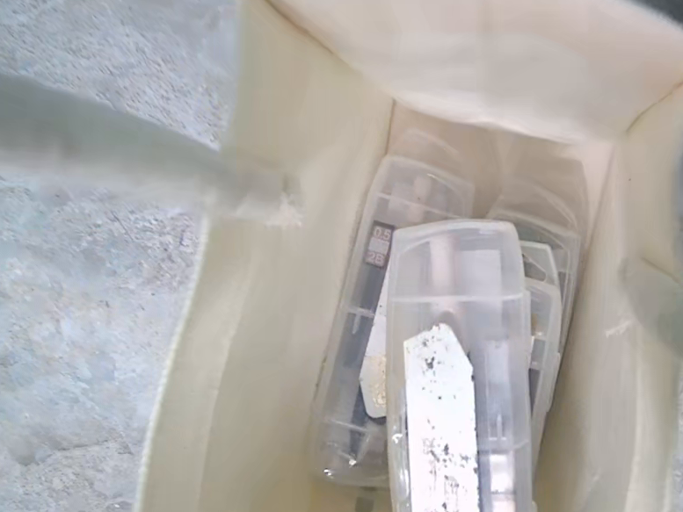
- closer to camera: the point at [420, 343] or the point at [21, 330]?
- the point at [420, 343]
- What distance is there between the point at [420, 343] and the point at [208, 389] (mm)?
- 67 millimetres
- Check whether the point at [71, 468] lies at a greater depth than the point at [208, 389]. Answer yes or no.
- yes
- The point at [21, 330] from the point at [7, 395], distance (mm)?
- 32 millimetres
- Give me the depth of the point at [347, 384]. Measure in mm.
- 238 millimetres
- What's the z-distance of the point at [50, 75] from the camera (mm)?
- 342 millimetres
